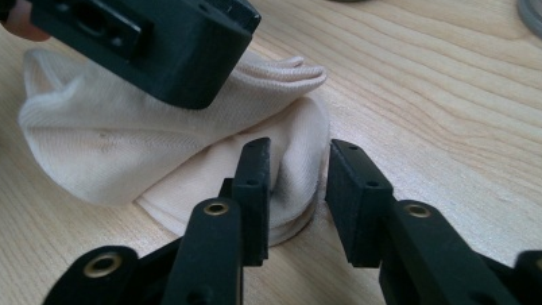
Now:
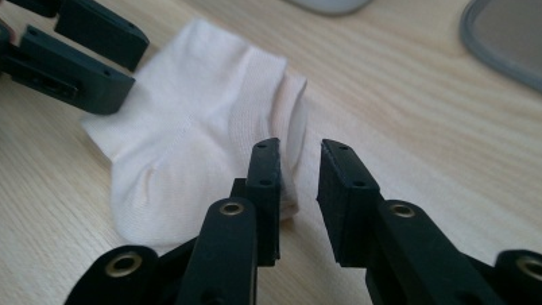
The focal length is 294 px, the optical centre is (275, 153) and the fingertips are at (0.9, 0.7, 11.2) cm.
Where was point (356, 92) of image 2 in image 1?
[391, 92]
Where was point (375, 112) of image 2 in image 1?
[417, 116]
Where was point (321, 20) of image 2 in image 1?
[340, 8]
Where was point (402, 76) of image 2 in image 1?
[447, 68]
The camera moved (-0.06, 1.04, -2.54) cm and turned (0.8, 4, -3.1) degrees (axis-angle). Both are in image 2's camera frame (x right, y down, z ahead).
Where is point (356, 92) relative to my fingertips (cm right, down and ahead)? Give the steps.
Same point in image 1: (391, 92)
Lens distortion: small
With the camera's turn undone = (391, 92) rotated by (-0.8, -4, 3.1) degrees = (371, 103)
Shift in x = 371 - 356 = 15 px
Pixels from centre = 371 - 275 = 96 px
Depth = (focal length × move right - pixels from centre × move ahead) / shift = (294 × (-0.06) - 96 × (-2.54)) / 15 = (-17.64 - (-243.84)) / 15 = 226.2 / 15 = 15.1 cm
Right of the camera = (x - centre x) × depth / focal length = (356 - 275) × 15.1 / 294 = 4.2 cm
Down from the camera = (y - centre y) × depth / focal length = (92 - 153) × 15.1 / 294 = -3.1 cm
From the fingertips = (right, down, depth) - fingertips = (4.2, -3.1, 15.1) - (0.9, 0.7, 11.2) = (3.3, -3.8, 3.9) cm
If I closed now, would that point be between the fingertips? no
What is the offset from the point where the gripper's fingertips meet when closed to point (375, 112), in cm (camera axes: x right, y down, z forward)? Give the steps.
Same point in image 1: (417, 116)
Lens distortion: small
With the camera's turn undone = (417, 116) rotated by (-0.8, -4, 3.1) degrees = (394, 128)
Shift in x = 394 - 375 = 19 px
Pixels from centre = 394 - 275 = 119 px
Depth = (focal length × move right - pixels from centre × move ahead) / shift = (294 × (-0.06) - 119 × (-2.54)) / 19 = (-17.64 - (-302.26)) / 19 = 284.62 / 19 = 15.0 cm
Right of the camera = (x - centre x) × depth / focal length = (375 - 275) × 15.0 / 294 = 5.1 cm
Down from the camera = (y - centre y) × depth / focal length = (112 - 153) × 15.0 / 294 = -2.1 cm
From the fingertips = (right, down, depth) - fingertips = (5.1, -2.1, 15.0) - (0.9, 0.7, 11.2) = (4.2, -2.8, 3.8) cm
If I closed now, would that point be between the fingertips? no
